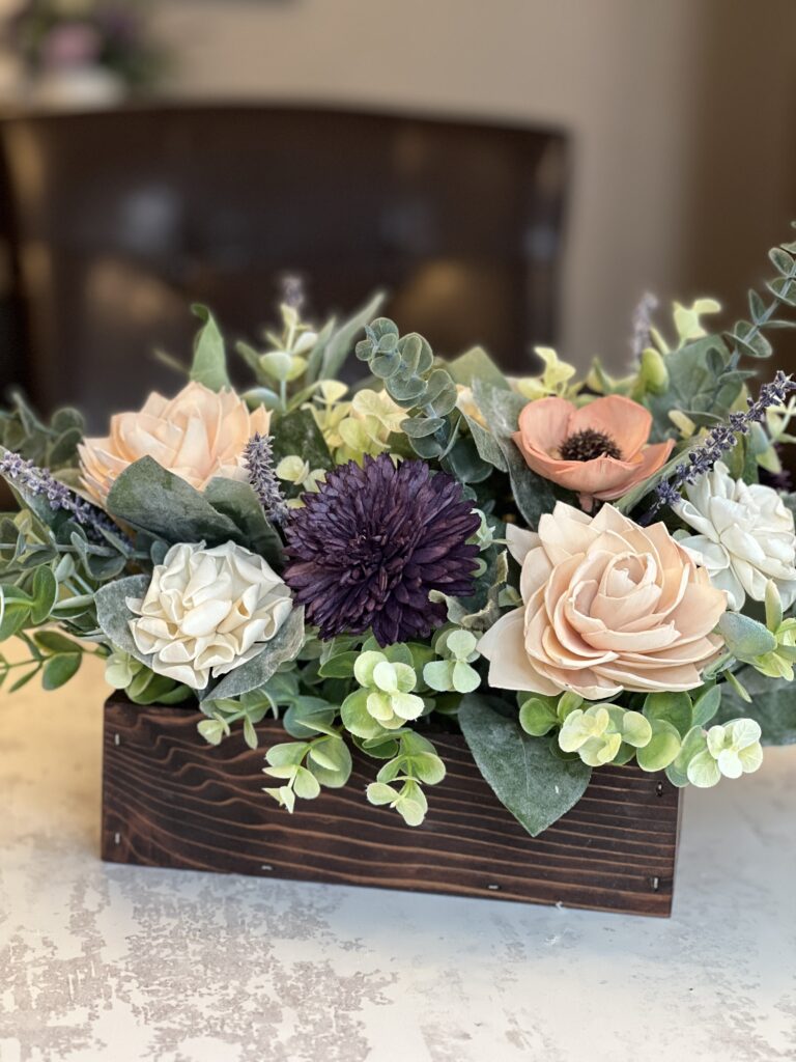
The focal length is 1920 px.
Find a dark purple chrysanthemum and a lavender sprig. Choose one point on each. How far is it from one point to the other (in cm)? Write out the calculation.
Dark purple chrysanthemum: pixel (380, 549), depth ≈ 89.9 cm
Lavender sprig: pixel (264, 477), depth ≈ 92.3 cm
Gap across the image ≈ 6.6 cm
Depth gap = 92.3 - 89.9 = 2.4 cm
Total distance = √(gap across the image² + depth gap²) = √(6.6² + 2.4²) = 7.0 cm
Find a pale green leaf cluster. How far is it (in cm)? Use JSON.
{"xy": [637, 732], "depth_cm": 90.3}
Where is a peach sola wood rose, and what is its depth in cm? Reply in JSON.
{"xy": [604, 611], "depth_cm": 88.9}
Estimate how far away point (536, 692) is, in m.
0.914
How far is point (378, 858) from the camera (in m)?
0.990
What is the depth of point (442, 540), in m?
0.900
